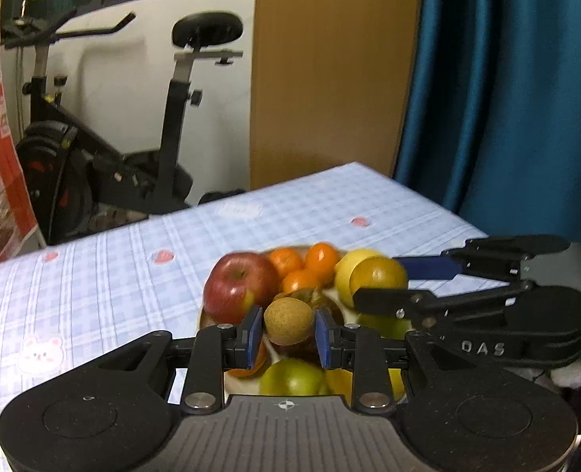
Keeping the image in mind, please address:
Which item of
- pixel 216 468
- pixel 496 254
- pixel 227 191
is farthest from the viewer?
pixel 227 191

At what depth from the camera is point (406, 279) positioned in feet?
0.600

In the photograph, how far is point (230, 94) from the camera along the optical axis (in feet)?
3.418

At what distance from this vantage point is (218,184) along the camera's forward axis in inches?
48.46

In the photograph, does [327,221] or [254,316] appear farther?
[327,221]

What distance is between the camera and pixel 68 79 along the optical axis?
2.804 feet

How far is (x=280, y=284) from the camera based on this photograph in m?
0.242

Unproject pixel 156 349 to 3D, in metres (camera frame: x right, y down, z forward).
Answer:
(-0.042, 0.036, 0.083)

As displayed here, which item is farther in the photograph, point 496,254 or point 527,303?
point 496,254

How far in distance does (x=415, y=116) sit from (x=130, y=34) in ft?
3.437

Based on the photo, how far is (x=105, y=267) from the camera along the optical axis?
0.980 feet

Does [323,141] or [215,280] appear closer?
[215,280]

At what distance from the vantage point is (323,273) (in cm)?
27.2

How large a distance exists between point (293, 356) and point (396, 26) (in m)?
0.564

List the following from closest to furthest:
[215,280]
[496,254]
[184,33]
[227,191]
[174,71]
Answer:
[496,254], [215,280], [184,33], [174,71], [227,191]

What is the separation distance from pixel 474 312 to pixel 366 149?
0.516 meters

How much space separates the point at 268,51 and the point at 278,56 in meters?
0.021

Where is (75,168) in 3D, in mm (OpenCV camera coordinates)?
(-748, -241, 821)

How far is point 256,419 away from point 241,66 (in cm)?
117.2

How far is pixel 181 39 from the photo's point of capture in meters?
0.594

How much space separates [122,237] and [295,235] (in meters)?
0.228

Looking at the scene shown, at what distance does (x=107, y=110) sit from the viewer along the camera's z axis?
0.979m

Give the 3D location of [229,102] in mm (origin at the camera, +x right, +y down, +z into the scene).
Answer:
(-234, -520, 1058)
